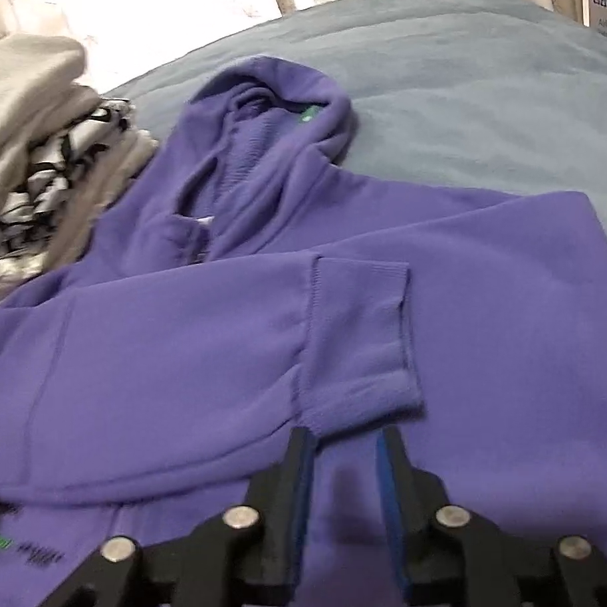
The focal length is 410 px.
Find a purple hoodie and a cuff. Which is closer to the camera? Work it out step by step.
Purple hoodie: at (141, 377), depth ≈ 20.8 cm
Cuff: at (359, 374), depth ≈ 17.7 cm
Comparison: 17.7 < 20.8
Closer: cuff
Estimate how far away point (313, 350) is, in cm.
18.4
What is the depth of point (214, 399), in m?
0.185
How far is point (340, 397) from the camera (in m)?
0.168
